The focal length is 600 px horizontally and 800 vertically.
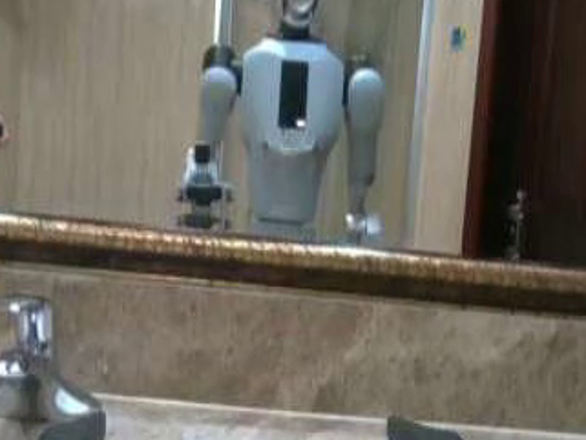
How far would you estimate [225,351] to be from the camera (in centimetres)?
36.1

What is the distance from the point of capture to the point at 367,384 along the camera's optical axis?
0.373 meters

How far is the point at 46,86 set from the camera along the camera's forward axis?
2.911 meters

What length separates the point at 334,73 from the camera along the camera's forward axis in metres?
0.762

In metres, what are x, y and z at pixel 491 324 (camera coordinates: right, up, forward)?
(0.115, -0.047, 0.374)

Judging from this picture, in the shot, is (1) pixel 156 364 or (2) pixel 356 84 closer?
(1) pixel 156 364

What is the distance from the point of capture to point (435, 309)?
372mm

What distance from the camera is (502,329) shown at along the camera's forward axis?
37.5 cm

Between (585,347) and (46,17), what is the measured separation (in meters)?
3.003

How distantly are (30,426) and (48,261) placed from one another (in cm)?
7.1

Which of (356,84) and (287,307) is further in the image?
(356,84)

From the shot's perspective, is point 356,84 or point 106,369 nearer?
point 106,369

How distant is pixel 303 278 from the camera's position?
35.9cm

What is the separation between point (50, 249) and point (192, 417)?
112 millimetres

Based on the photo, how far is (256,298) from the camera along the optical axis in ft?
1.179

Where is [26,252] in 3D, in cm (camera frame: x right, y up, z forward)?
(-15.7, -1.5, 33.7)

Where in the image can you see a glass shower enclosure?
(347, 10)

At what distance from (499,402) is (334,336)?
4.09 inches
